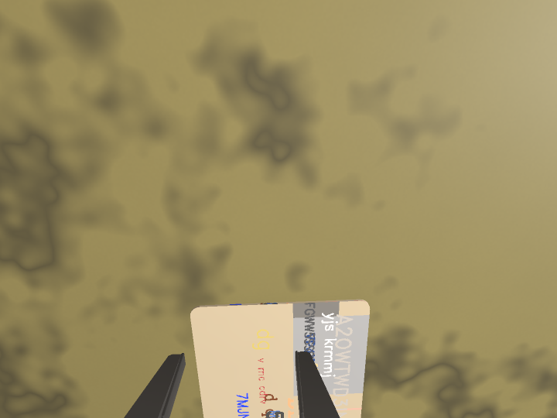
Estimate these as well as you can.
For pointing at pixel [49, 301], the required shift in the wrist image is up.
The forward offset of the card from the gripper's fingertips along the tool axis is 1.1cm.
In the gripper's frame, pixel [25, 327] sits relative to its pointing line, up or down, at 0.2cm up.
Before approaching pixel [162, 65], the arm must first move 1.6cm left and 7.5cm up.
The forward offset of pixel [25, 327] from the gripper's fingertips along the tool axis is 1.0cm.
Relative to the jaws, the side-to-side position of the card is 0.6cm right.
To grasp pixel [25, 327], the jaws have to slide left.
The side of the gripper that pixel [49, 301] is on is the left.
